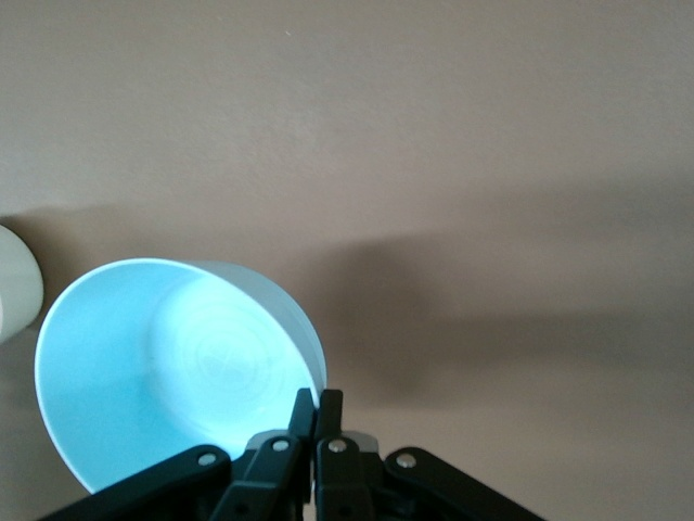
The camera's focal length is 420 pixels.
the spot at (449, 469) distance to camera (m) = 0.106
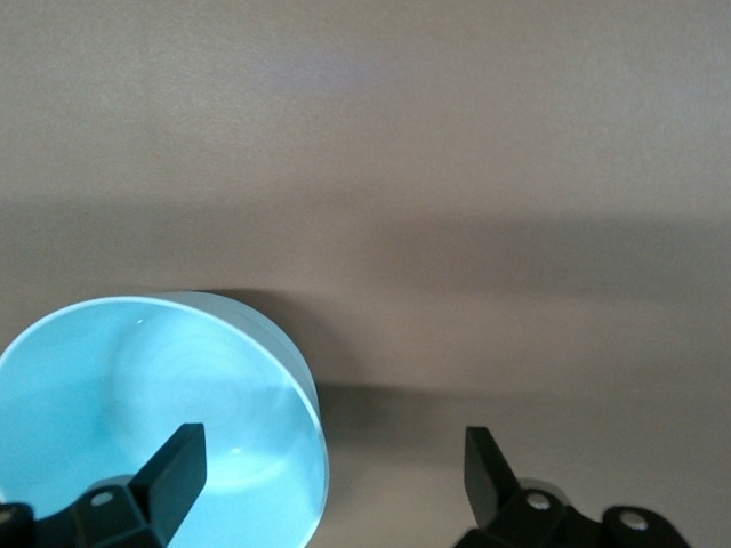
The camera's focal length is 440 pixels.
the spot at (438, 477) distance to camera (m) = 0.196
